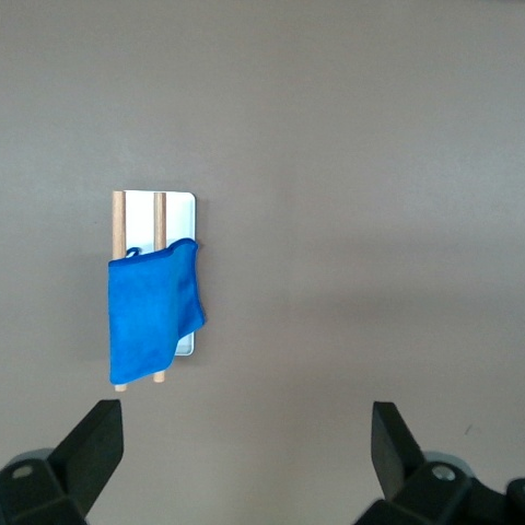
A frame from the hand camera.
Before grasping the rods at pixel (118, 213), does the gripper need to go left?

Yes

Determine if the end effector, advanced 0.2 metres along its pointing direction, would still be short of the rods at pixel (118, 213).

Yes

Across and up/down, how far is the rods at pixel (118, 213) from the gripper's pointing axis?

Left: 0.167 metres and up: 0.095 metres

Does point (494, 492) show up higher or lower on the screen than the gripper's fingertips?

Lower

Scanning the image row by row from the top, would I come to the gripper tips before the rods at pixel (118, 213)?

No

